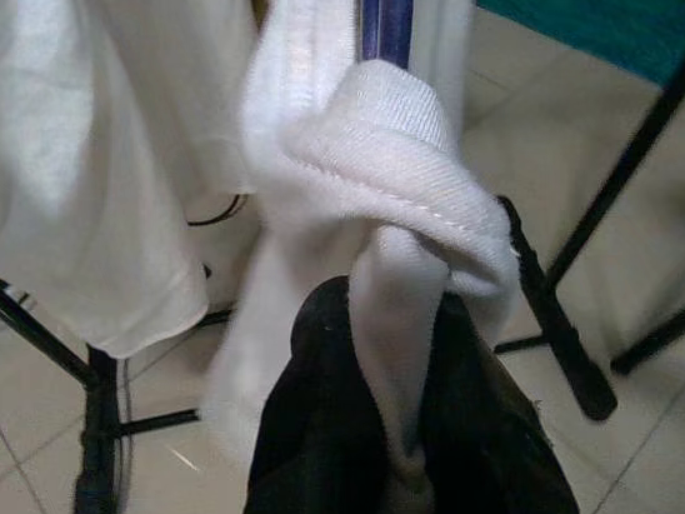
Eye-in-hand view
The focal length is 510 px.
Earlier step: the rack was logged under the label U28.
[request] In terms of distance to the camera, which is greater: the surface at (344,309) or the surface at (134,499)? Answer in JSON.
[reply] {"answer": "surface at (134,499)"}
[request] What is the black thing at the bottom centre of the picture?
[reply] It looks like the black fingers of the gripper, pinching some white fabric.
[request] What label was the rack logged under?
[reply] The rack was logged under the label U28.
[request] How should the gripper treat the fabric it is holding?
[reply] Keep a gentle but steady grip and move slowly so the fabric doesn't snag on the nearby black legs.
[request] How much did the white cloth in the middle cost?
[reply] Can't tell from the photo.
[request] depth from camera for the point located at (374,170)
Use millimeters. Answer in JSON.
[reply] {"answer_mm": 69}
